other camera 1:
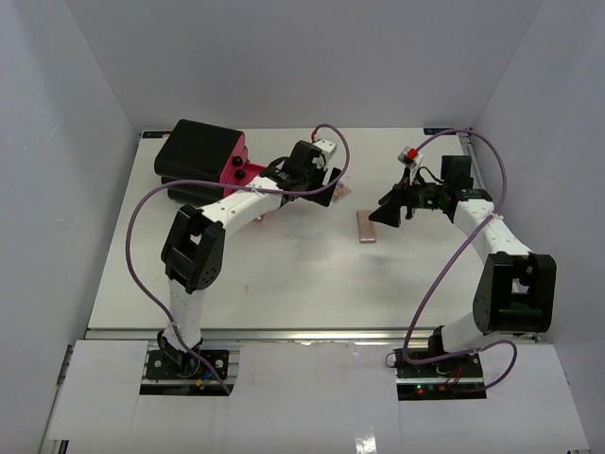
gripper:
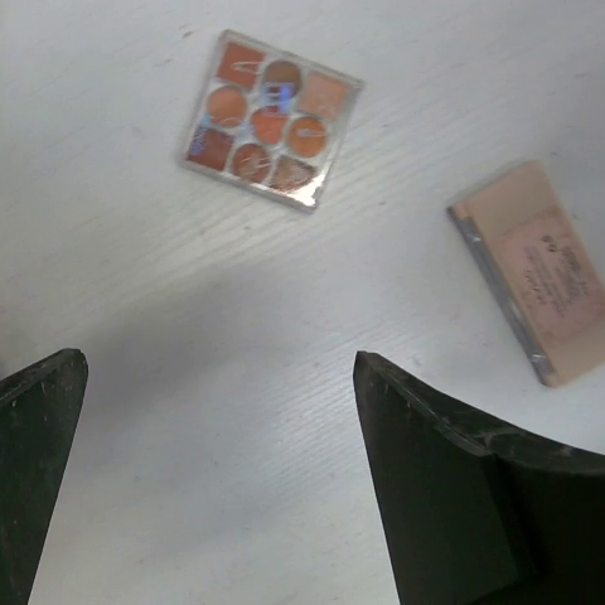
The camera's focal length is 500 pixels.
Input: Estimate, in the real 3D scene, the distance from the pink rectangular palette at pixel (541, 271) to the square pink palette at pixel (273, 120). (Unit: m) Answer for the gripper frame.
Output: 0.149
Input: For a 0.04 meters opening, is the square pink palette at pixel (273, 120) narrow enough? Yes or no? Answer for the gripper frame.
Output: No
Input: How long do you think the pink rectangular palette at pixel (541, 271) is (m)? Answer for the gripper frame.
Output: 0.107
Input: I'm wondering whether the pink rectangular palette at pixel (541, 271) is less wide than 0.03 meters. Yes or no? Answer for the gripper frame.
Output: No
